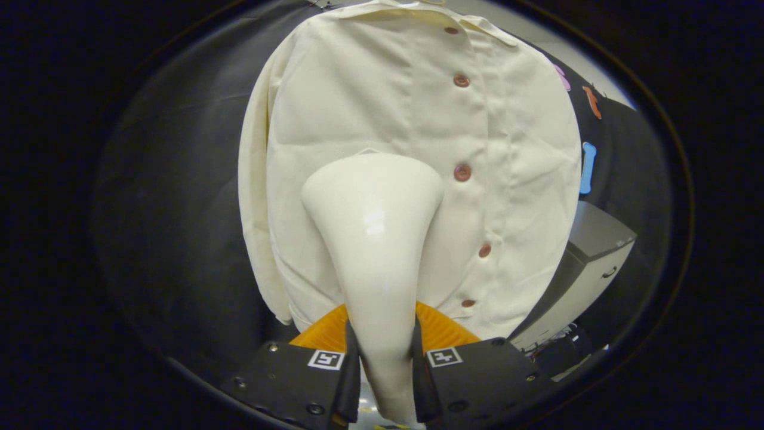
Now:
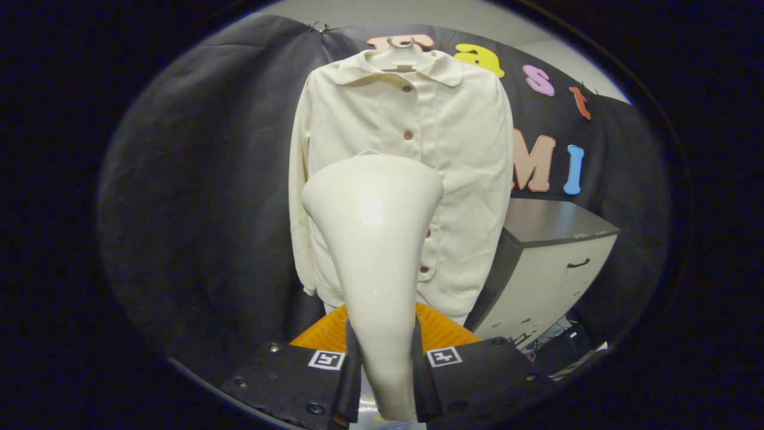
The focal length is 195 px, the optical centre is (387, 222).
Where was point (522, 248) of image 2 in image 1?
[586, 262]
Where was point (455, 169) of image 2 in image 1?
[532, 146]
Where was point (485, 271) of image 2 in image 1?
[538, 296]
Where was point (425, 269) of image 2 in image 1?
[470, 302]
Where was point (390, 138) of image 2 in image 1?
[431, 81]
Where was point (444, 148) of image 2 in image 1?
[517, 111]
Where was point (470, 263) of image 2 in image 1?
[527, 286]
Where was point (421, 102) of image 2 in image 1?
[476, 48]
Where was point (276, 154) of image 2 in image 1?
[242, 126]
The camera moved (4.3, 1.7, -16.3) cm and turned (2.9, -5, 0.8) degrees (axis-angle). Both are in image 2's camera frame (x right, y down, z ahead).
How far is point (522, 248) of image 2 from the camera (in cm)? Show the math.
Same point in image 1: (586, 262)
Lens distortion: too large to triangulate
Depth by eye ≈ 29.7 cm
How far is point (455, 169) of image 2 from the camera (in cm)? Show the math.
Same point in image 1: (532, 146)
Lens distortion: too large to triangulate
Depth by eye ≈ 29.4 cm
